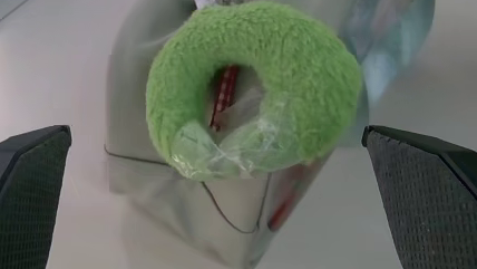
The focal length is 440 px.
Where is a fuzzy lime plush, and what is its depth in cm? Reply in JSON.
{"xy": [305, 68], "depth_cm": 12.3}
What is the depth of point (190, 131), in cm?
14.7
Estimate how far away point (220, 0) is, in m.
0.155
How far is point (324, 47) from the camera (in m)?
0.123
